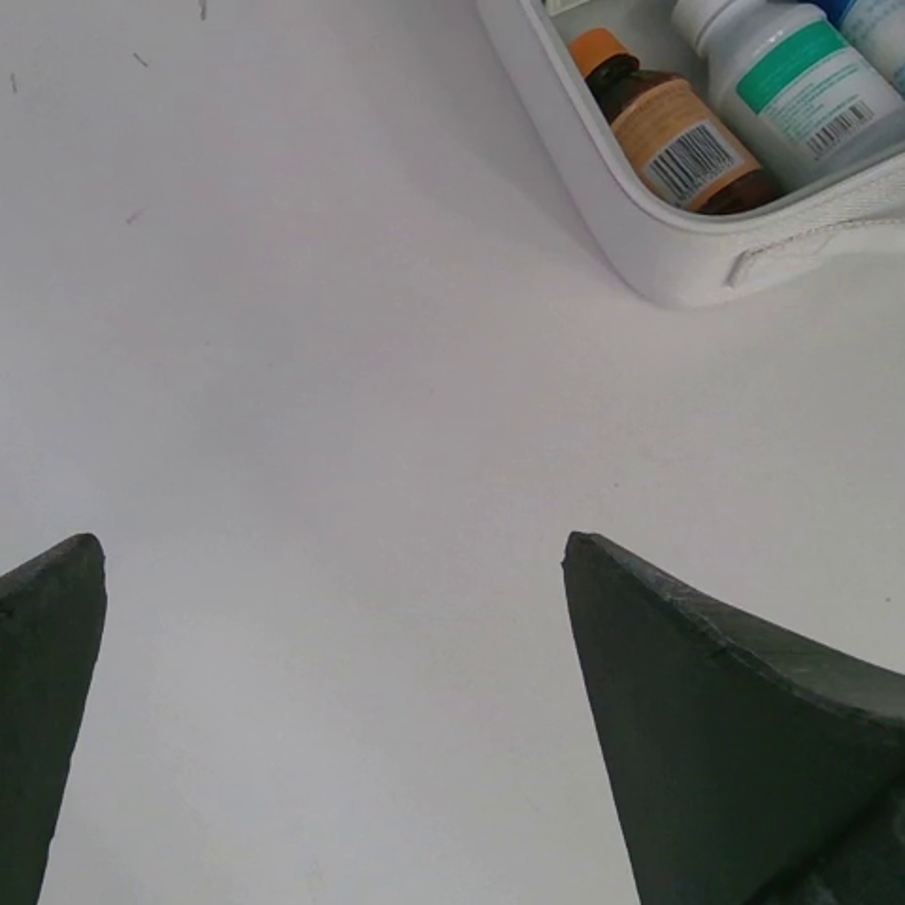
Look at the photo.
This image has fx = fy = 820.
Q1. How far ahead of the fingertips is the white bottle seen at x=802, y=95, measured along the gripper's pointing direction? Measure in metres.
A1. 0.199

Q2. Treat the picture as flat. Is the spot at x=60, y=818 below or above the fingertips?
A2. below

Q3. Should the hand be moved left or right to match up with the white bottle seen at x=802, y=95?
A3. right

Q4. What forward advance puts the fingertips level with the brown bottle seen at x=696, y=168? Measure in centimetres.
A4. 18.4

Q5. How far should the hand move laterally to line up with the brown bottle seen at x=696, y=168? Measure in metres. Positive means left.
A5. -0.130

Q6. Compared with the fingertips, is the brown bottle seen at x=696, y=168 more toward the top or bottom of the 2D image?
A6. top

